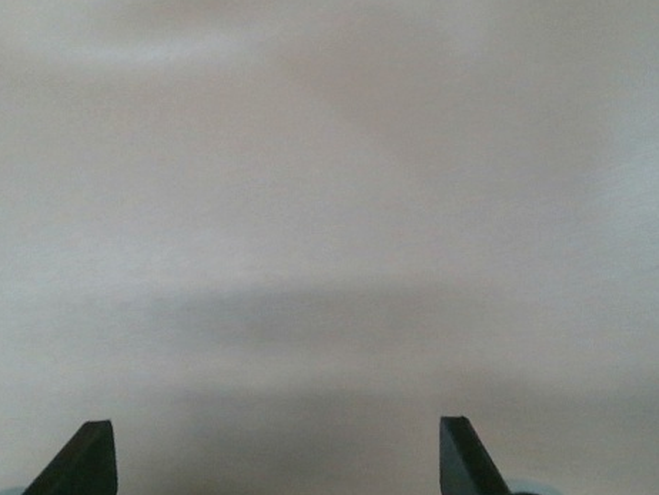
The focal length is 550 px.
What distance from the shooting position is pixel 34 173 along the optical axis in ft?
1.111

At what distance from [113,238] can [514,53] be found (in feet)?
0.786

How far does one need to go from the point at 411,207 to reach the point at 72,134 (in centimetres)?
21.3

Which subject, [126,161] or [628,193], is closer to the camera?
[628,193]

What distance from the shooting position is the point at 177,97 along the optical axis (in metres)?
0.312

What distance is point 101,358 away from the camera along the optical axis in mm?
319

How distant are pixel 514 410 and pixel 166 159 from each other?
0.225 metres

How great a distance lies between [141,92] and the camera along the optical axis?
319mm

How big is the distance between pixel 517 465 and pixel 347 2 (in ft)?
0.798

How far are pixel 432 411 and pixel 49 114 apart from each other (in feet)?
0.939

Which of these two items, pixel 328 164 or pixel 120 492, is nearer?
pixel 328 164

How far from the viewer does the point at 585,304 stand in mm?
250

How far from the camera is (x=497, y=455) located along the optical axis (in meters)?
0.258

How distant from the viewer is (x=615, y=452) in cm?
24.4

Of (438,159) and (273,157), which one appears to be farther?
(273,157)

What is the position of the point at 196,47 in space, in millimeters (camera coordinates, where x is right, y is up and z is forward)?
(-77, 115, 311)

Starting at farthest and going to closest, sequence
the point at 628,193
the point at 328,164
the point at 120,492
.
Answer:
1. the point at 120,492
2. the point at 328,164
3. the point at 628,193

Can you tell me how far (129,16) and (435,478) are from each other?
12.12 inches

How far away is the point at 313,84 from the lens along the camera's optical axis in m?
0.291

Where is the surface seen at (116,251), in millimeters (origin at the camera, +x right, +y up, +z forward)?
(-125, -2, 319)

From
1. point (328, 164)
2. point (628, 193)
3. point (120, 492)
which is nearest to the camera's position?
point (628, 193)

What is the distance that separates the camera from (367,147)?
11.06 inches

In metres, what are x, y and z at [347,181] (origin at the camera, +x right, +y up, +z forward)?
(0.009, 0.034, 0.282)
